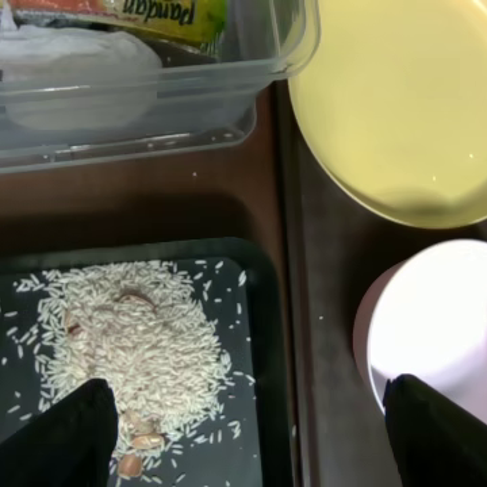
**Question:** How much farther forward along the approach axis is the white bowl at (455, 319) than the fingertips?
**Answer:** Looks like 16.4 cm.

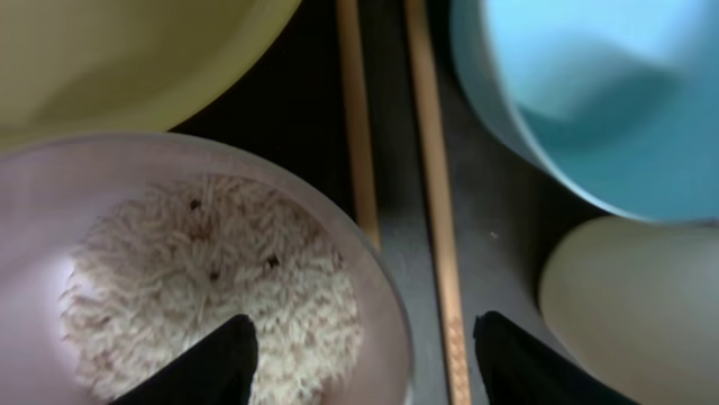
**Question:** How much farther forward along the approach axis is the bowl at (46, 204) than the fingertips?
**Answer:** Looks like 1.2 cm.

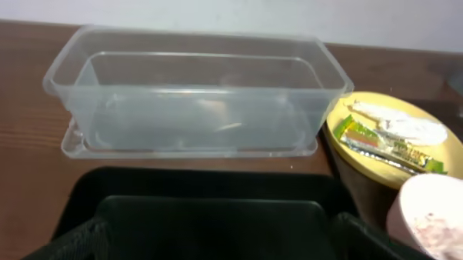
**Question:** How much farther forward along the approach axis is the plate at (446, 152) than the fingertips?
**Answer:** Looks like 22.8 cm.

